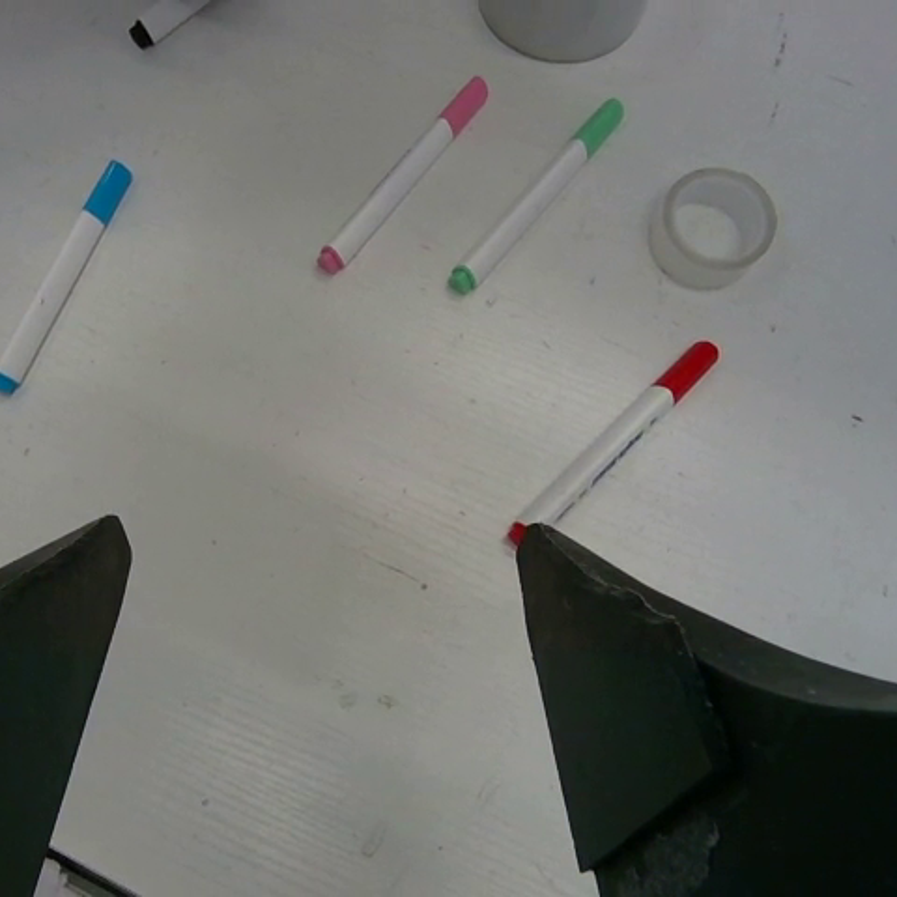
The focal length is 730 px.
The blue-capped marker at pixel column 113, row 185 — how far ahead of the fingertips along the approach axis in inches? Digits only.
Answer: 9.4
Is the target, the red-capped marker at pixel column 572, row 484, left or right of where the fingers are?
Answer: right
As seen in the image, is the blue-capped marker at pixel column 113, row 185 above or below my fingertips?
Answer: above
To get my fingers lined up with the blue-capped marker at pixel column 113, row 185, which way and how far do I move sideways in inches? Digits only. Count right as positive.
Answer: -4.3
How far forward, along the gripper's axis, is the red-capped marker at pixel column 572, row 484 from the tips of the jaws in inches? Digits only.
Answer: 4.2
